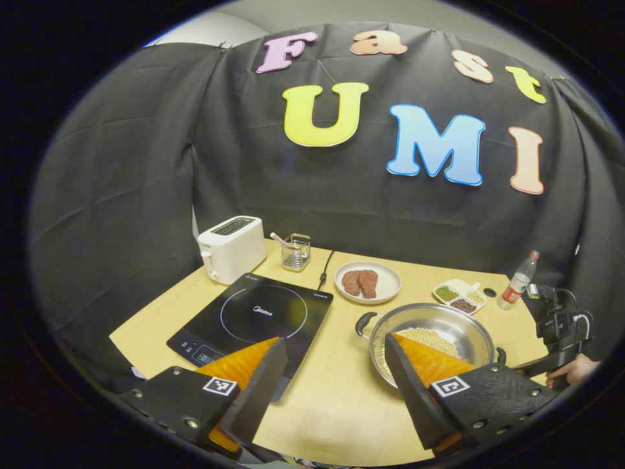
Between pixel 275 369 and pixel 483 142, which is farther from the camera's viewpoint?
pixel 483 142

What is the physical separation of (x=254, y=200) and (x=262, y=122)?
314 mm

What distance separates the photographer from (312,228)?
2.234 ft

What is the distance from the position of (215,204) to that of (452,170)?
847mm

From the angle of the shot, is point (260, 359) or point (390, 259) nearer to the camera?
point (260, 359)

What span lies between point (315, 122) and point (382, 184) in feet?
0.954

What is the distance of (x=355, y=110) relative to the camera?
19.06 inches

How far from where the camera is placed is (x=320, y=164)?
587mm

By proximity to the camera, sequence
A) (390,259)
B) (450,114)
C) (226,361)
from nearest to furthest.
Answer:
1. (226,361)
2. (450,114)
3. (390,259)

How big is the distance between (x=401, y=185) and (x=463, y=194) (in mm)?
197

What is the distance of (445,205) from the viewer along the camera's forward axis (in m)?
0.516

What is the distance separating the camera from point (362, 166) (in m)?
0.549

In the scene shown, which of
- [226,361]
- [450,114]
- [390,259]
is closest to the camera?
[226,361]

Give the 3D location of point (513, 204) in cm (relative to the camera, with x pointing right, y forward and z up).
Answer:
(63.9, 42.4, 11.7)

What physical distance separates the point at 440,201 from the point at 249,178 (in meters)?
0.627

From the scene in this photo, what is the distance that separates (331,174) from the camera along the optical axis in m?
0.589

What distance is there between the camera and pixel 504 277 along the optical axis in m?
0.469

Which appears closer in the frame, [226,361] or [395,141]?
[226,361]

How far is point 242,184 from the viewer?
0.701 m

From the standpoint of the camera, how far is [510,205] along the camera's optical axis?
1.420 ft

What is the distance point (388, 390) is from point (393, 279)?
0.350 m

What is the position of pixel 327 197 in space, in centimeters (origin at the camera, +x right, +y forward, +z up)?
(4.5, 62.1, 12.7)

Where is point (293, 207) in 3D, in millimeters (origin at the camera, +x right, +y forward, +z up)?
(-64, 673, 100)
